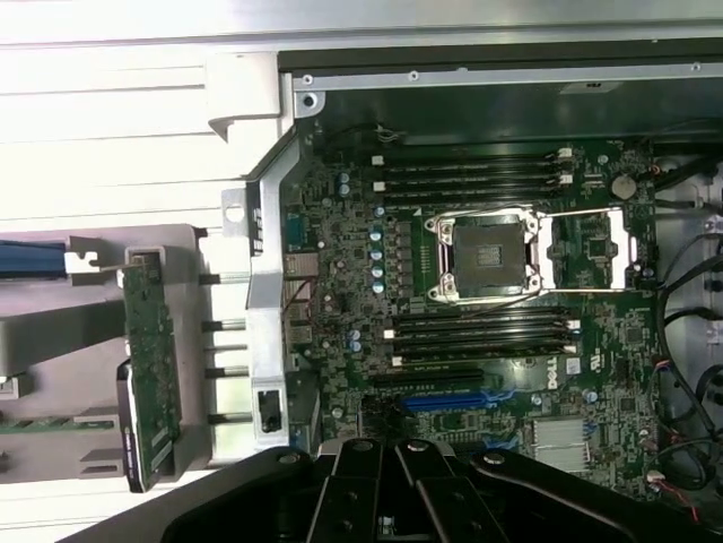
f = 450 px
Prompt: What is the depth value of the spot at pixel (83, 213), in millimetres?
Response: approximately 372 millimetres

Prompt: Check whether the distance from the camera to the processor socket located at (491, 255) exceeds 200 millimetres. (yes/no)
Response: yes

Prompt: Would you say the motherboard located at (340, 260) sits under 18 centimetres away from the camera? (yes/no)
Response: no

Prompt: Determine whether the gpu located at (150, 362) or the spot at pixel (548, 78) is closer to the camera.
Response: the spot at pixel (548, 78)

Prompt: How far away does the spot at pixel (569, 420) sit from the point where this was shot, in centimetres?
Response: approximately 36.2 centimetres

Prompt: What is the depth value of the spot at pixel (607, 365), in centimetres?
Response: approximately 36.7 centimetres

